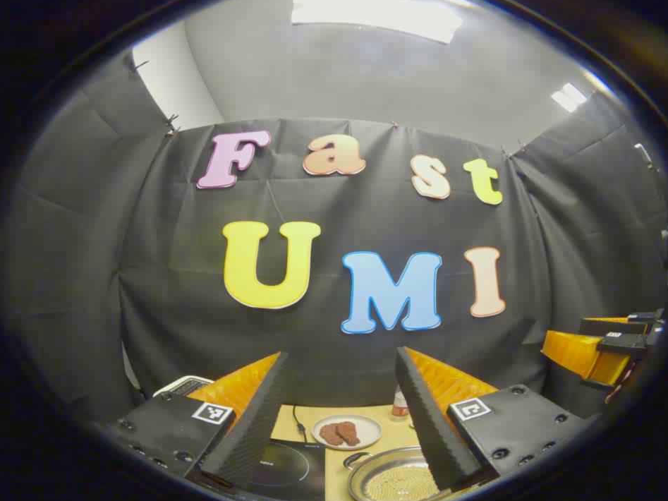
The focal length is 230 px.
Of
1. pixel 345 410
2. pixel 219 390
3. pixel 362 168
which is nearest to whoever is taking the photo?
pixel 219 390

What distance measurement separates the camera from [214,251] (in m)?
0.748

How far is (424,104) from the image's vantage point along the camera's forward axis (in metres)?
1.841

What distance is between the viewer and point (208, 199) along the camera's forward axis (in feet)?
2.675

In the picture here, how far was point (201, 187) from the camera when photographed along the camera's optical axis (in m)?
0.836

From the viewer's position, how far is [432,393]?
80mm

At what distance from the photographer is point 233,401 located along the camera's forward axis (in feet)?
0.246

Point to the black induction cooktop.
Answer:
(288, 468)

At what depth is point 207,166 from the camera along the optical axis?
87.3 centimetres

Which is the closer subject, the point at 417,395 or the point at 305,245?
the point at 417,395

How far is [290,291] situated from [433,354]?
23.33 inches

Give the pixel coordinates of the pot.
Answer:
(390, 483)

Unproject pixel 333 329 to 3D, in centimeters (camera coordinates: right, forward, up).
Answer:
(-0.3, 72.9, -30.9)

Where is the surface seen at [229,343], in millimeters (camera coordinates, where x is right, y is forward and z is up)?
(-373, 677, -372)

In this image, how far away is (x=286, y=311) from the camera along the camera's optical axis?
729 mm

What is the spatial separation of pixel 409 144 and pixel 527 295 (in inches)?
39.64

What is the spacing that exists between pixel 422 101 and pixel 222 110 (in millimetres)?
2418

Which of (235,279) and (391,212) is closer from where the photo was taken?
(235,279)

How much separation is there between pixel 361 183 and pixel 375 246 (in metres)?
0.307
